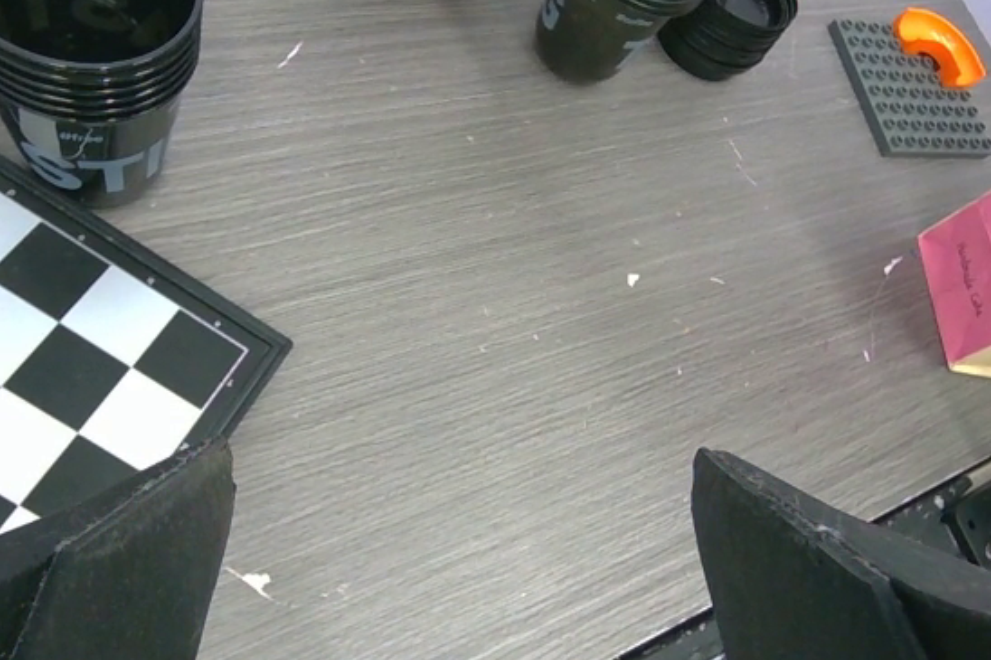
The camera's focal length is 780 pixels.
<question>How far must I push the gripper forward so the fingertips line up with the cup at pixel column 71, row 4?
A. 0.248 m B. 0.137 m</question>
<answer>A</answer>
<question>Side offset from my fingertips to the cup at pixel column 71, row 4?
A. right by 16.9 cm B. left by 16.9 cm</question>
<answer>B</answer>
